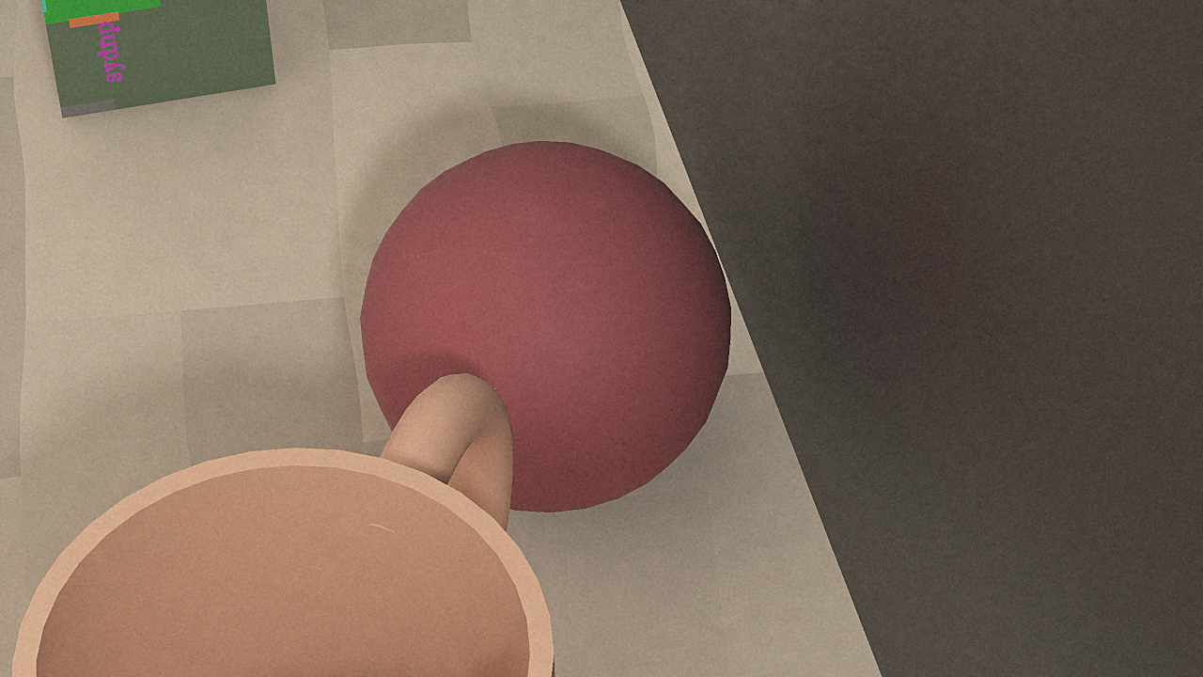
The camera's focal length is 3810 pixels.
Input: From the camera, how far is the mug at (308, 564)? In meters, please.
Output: 0.519 m.
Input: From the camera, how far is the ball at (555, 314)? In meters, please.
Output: 0.555 m.
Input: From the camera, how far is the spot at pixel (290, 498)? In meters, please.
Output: 0.508 m.
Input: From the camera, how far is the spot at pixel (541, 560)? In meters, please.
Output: 0.589 m.
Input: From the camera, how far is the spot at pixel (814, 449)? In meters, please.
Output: 0.588 m.
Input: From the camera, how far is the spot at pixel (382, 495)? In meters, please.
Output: 0.504 m.
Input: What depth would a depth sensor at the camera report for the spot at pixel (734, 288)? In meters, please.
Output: 0.623 m.
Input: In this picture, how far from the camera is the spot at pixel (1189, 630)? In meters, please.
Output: 0.414 m.
